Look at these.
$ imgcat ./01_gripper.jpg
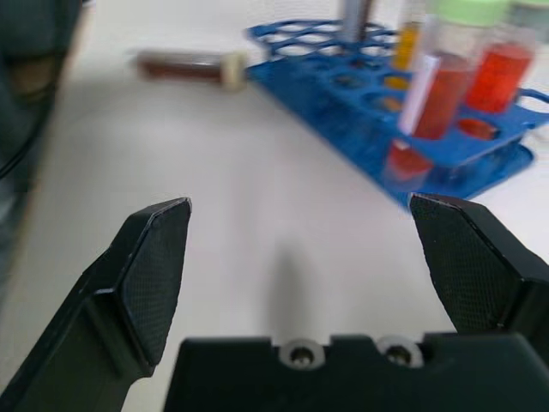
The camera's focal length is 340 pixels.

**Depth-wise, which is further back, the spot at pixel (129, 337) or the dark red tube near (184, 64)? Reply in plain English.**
That would be the dark red tube near (184, 64).

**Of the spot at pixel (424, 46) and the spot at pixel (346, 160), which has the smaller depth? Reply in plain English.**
That's the spot at pixel (424, 46).

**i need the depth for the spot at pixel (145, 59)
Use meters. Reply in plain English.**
The camera is 0.318m from the spot at pixel (145, 59).

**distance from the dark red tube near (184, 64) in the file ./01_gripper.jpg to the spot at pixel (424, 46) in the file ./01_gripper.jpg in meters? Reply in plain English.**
Best guess: 0.219m.

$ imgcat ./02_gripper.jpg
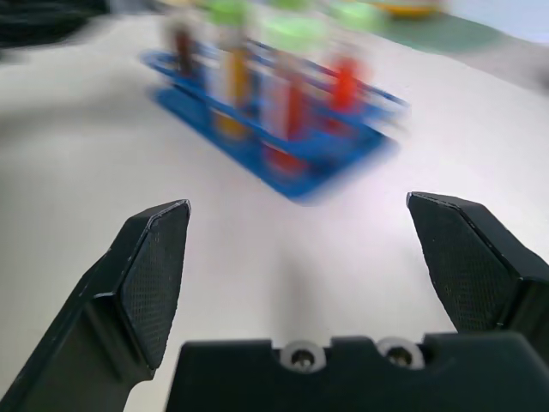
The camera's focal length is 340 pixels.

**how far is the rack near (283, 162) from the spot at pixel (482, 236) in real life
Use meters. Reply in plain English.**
~0.203m

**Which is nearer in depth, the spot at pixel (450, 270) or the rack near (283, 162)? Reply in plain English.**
The spot at pixel (450, 270) is nearer.

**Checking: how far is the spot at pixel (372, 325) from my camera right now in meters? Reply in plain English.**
Around 0.183m.

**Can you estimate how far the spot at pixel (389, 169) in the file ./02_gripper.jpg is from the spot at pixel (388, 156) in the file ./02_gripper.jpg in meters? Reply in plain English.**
Just about 0.020m.

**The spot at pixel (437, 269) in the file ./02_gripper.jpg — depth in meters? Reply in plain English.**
About 0.088m.

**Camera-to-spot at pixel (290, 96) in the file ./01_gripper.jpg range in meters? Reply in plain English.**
It's roughly 0.289m from the lens.

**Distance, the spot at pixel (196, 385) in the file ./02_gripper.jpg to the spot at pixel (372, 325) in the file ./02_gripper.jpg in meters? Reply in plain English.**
Around 0.157m, point to point.

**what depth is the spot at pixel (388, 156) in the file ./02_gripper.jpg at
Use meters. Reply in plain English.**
About 0.306m.

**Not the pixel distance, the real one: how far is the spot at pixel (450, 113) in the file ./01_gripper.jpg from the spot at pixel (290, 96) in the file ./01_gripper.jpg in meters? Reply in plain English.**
Just about 0.135m.

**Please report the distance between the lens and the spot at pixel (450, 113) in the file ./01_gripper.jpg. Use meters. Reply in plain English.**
It's 0.193m away.

